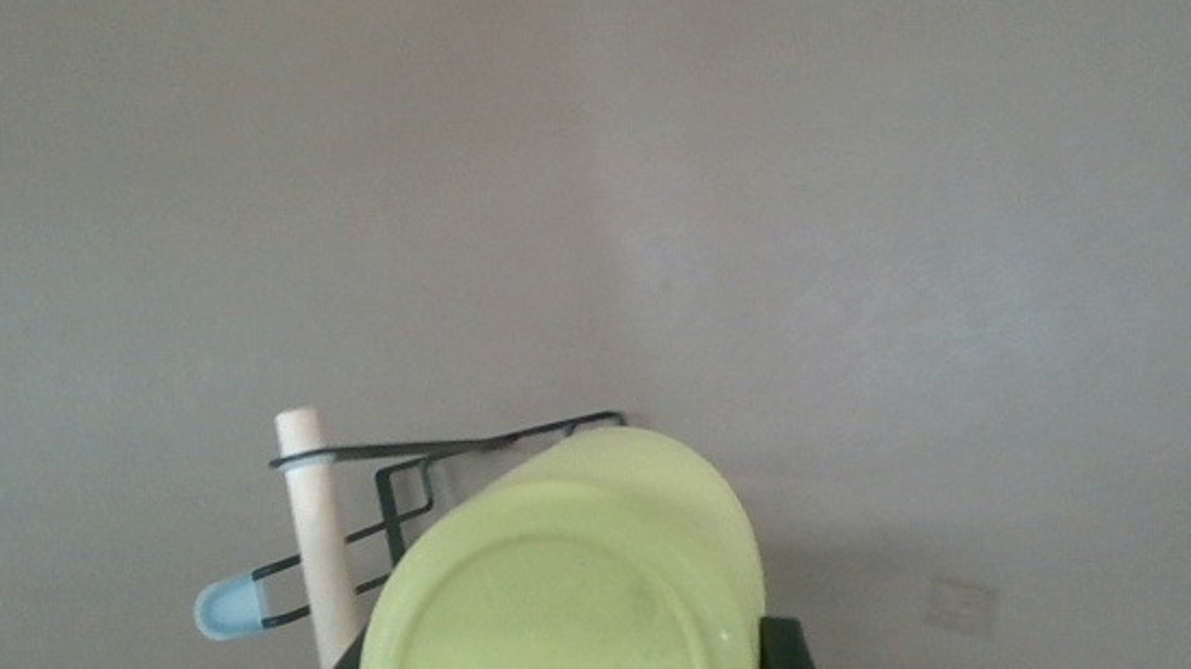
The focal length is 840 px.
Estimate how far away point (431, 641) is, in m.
0.12
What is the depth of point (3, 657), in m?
0.47
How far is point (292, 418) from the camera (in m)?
0.25
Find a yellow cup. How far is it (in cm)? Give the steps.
Position in the image: (561, 654)
Endpoints: (366, 647), (757, 647)
Span in pixels = 757 - 366 = 391 px
Actual span ≈ 5.9 cm
Distance from the camera = focal length · actual span / span in pixels = 840 · 5.9 / 391 = 12.7 cm
